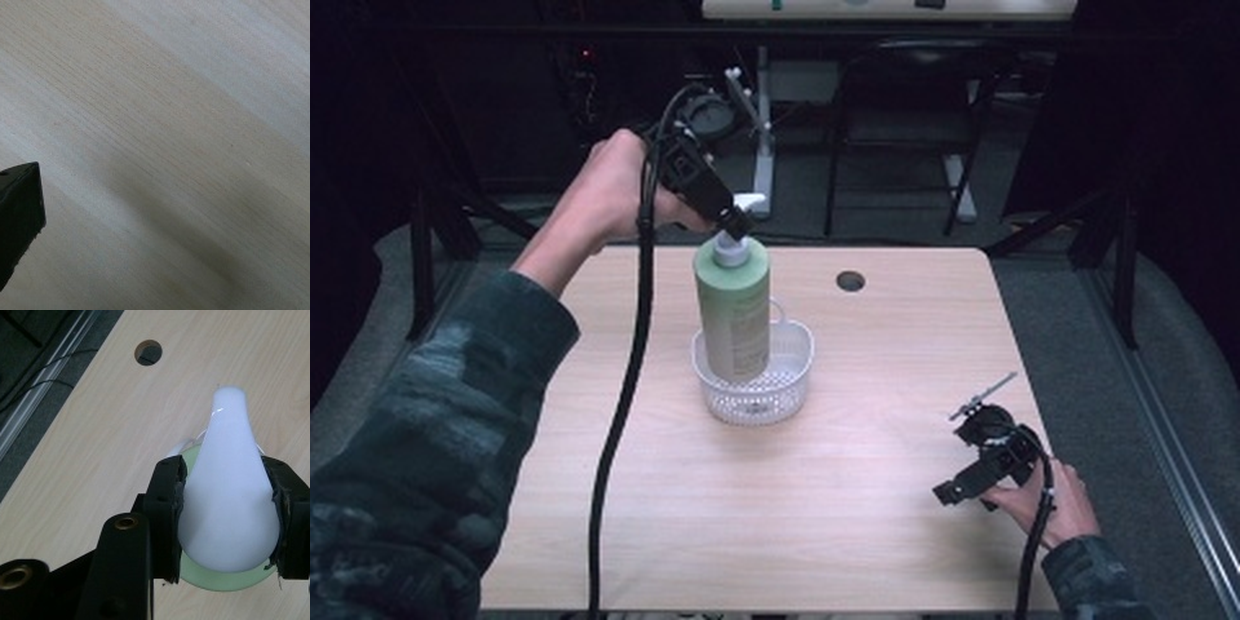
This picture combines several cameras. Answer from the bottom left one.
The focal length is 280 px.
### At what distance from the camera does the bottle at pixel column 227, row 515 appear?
~3.3 inches

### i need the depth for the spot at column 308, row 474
~15.4 inches

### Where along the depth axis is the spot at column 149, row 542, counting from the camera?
~2.7 inches

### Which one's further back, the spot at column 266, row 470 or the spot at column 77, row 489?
the spot at column 77, row 489

